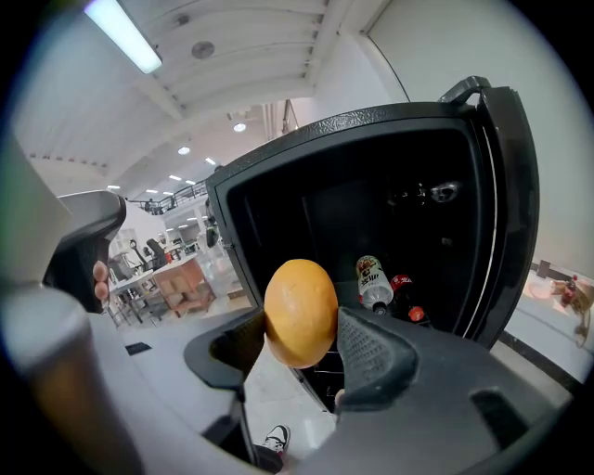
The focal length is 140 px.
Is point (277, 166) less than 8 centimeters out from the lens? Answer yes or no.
no

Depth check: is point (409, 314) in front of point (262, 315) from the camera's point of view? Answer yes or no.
no

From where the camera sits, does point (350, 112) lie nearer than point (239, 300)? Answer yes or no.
yes

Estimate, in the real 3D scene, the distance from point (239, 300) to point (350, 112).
approx. 239.6 centimeters

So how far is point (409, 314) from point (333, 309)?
approx. 27.5 centimeters

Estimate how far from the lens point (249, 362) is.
approx. 7.6 centimeters

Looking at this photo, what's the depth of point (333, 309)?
approx. 10.0 centimeters

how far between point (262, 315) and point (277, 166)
approx. 15.0 centimeters

